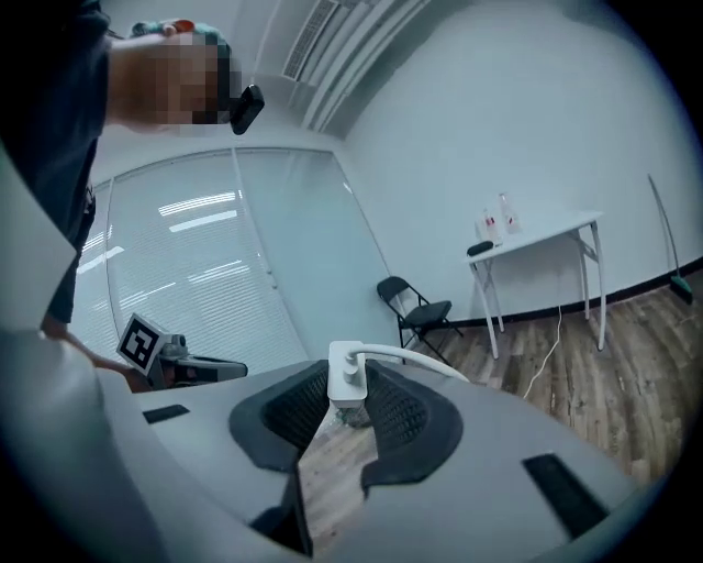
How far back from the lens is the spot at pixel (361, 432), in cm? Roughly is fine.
Approximately 86 cm.
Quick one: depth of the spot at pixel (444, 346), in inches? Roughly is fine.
About 55 in.
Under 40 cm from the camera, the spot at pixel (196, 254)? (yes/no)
No
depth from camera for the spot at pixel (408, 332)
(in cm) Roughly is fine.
It's about 171 cm away.
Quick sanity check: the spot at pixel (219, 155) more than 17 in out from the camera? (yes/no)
Yes
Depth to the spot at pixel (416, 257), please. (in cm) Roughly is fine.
It's roughly 168 cm from the lens.
